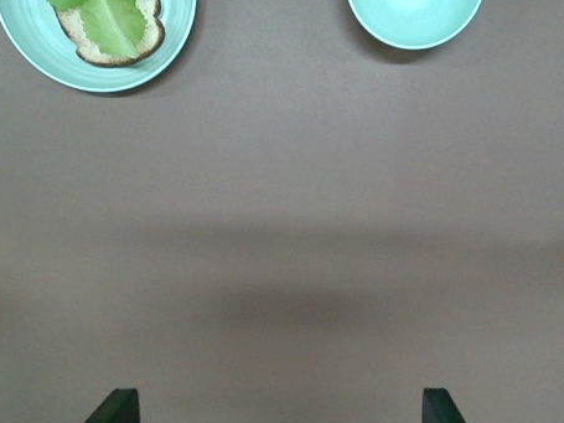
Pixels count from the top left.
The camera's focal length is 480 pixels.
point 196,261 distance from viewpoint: 0.561 meters
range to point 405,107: 0.523 meters
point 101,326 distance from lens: 0.579 meters
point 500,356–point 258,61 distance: 0.451 meters
